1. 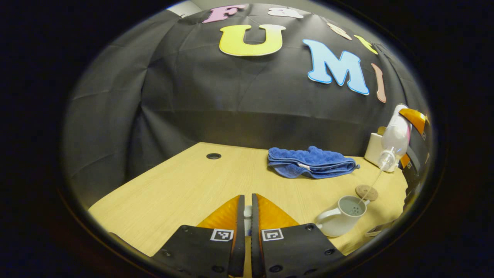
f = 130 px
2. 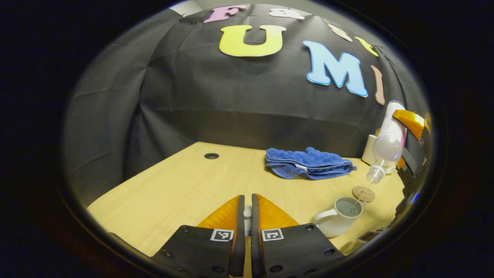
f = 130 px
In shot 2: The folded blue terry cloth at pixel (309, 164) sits 37.8 centimetres from the camera.
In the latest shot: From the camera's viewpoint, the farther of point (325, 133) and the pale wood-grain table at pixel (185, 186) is point (325, 133).
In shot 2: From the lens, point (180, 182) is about 27.2 centimetres away.
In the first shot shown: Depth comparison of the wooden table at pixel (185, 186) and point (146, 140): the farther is point (146, 140).
